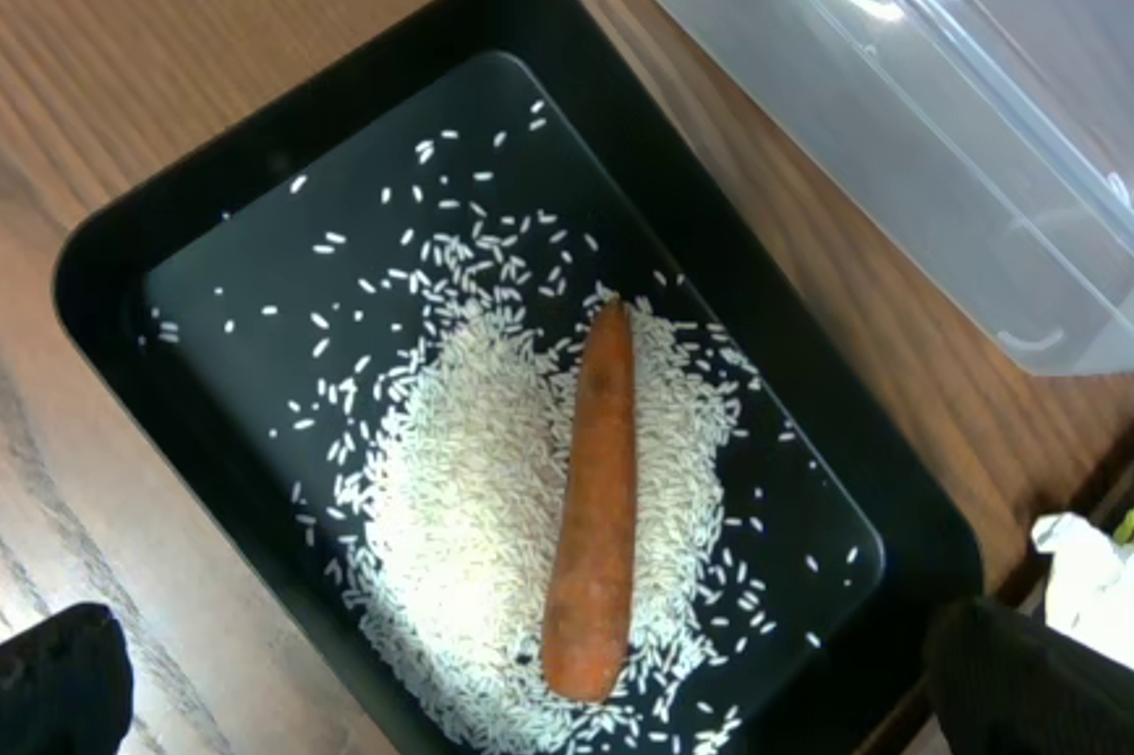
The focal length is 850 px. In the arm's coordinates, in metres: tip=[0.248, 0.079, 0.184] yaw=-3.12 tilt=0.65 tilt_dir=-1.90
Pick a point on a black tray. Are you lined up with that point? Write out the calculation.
Black tray: pixel (502, 48)
Going straight down, the gripper lands at: (372, 529)
Error right in the image ≈ 0.039 m
Error up in the image ≈ 0.170 m
Image right, in the arm's axes = (cos(yaw), sin(yaw)) = (cos(-3.12), sin(-3.12)) = (-1.000, -0.022)
Image up, in the arm's axes = (-sin(yaw), cos(yaw)) = (0.022, -1.000)
Move = error right × image right + error up × image up = 0.039 × (-1.000, -0.022) + 0.170 × (0.022, -1.000) = (-0.035, -0.171) m
Target = tip + move = (0.248, 0.079) + (-0.035, -0.171) = (0.213, -0.092) m
Length of the move = √((-0.035)² + (-0.171)²) = 0.175 m
Lined up (within 0.02 m)? 0.175 ≥ 0.02, so no
